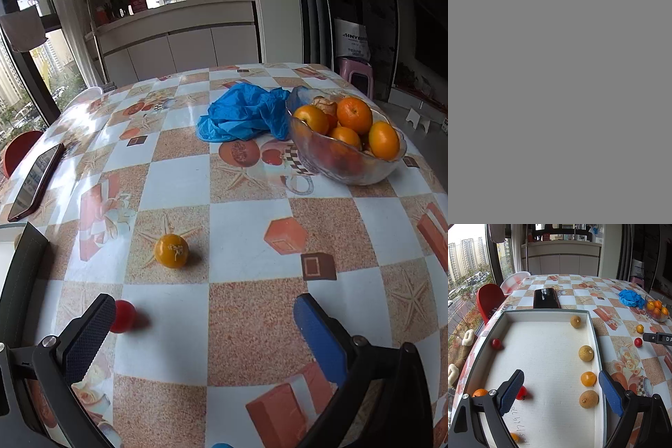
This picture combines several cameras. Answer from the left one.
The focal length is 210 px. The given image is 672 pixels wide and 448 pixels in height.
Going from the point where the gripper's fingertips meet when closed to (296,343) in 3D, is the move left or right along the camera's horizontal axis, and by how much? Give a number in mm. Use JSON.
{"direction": "right", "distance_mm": 56}

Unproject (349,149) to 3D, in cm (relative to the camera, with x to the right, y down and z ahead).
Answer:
(9.2, -5.4, 12.7)

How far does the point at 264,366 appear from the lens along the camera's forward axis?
10.2 cm

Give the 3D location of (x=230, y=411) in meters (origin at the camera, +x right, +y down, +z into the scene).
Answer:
(0.007, 0.107, 0.087)

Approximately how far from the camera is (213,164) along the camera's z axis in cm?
19.9

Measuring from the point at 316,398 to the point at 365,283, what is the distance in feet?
0.274

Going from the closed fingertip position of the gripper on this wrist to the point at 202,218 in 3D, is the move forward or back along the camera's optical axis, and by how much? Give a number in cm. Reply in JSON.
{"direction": "forward", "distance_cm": 3.8}

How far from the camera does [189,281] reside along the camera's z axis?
0.136 meters

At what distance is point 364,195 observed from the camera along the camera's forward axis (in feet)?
0.544

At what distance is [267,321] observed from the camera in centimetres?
11.7

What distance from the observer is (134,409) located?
87mm

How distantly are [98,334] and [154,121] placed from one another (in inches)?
11.15

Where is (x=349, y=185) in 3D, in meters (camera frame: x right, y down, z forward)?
(0.119, -0.037, 0.172)

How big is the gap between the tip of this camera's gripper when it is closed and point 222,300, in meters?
0.011

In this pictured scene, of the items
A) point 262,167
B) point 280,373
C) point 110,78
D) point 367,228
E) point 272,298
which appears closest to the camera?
point 280,373

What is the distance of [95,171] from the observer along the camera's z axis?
0.221 metres

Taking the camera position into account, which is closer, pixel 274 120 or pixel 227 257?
pixel 227 257

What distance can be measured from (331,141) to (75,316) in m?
0.235

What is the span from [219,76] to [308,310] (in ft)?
1.459

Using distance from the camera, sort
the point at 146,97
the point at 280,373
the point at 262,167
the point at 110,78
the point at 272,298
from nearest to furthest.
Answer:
the point at 280,373, the point at 272,298, the point at 262,167, the point at 146,97, the point at 110,78

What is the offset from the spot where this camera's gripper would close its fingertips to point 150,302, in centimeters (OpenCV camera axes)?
(-3.8, 0.9, 0.3)

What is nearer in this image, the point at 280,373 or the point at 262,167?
the point at 280,373

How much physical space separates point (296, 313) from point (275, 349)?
26 mm

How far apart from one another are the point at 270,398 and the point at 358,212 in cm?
15.6

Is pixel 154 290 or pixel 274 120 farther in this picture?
pixel 274 120

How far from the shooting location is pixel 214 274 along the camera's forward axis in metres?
0.138

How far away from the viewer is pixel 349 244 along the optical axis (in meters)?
0.141
